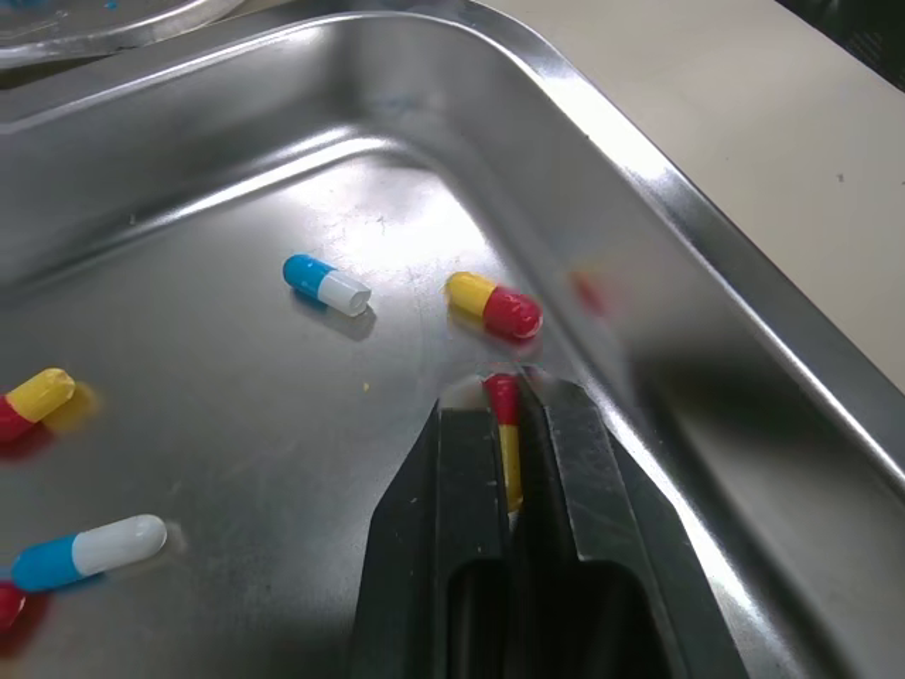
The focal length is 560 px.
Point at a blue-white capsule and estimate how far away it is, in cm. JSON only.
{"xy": [313, 276], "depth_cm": 11.2}
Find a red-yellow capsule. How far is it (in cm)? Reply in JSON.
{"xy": [48, 389], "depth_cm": 10.4}
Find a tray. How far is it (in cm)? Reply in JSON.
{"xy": [406, 142], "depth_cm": 13.3}
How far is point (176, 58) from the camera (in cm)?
12.3
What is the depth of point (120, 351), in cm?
11.0
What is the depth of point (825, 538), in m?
0.079
